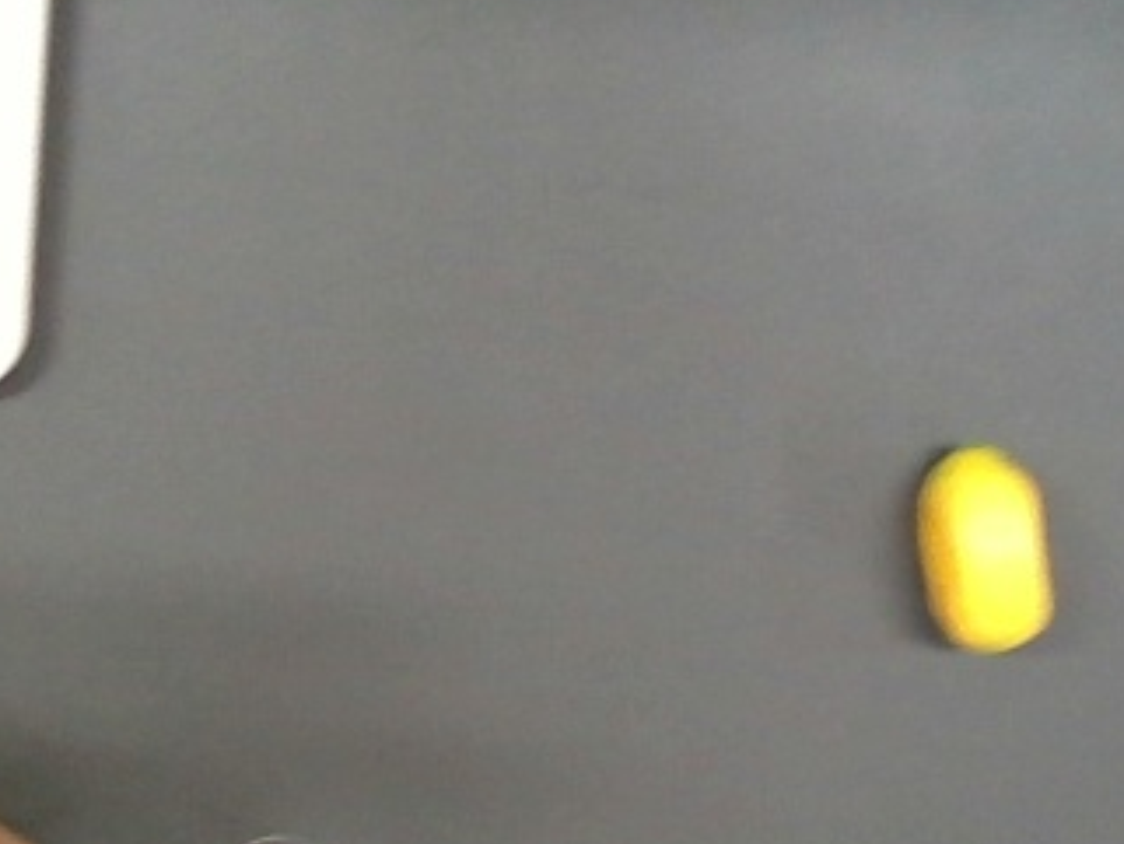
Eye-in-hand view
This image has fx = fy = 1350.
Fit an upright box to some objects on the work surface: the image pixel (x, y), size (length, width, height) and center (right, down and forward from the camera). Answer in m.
- yellow capsule: [982, 527], [0.076, 0.047, 0.056], [0.169, 0.048, 0.552] m

